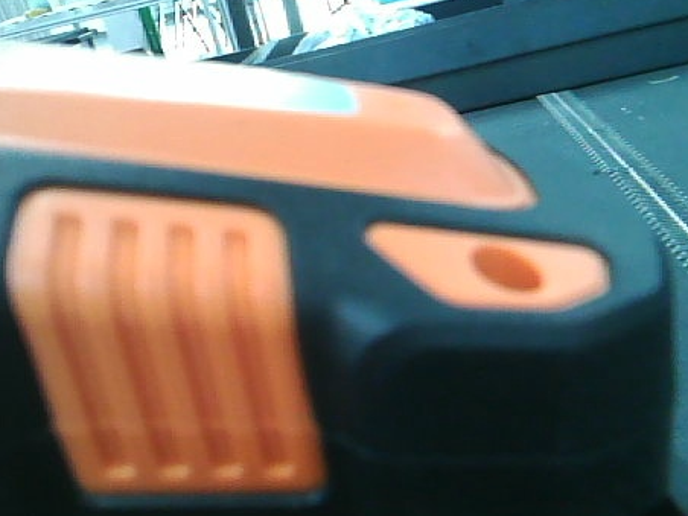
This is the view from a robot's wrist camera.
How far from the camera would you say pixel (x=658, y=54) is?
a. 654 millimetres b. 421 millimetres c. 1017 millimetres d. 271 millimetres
a
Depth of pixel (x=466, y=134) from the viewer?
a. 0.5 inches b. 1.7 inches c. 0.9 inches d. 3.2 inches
d
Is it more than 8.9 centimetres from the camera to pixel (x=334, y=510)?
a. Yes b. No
b
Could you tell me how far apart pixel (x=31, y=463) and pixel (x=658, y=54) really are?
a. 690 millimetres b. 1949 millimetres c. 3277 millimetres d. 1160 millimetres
a
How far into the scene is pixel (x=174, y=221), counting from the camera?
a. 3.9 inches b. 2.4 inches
b
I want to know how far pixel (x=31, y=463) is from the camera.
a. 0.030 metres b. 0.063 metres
b
